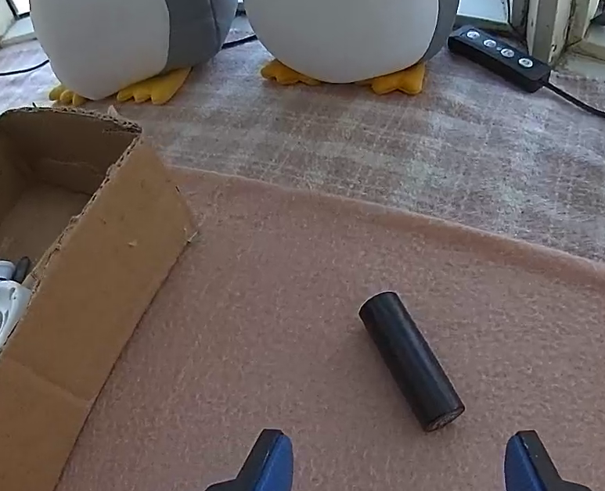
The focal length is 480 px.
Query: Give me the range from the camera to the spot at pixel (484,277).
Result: 187 mm
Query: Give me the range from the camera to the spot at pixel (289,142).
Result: 265 mm
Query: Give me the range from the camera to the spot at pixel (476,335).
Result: 174 mm
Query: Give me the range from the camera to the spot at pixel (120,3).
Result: 278 mm
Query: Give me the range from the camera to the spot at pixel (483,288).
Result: 185 mm
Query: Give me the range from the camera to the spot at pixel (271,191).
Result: 241 mm
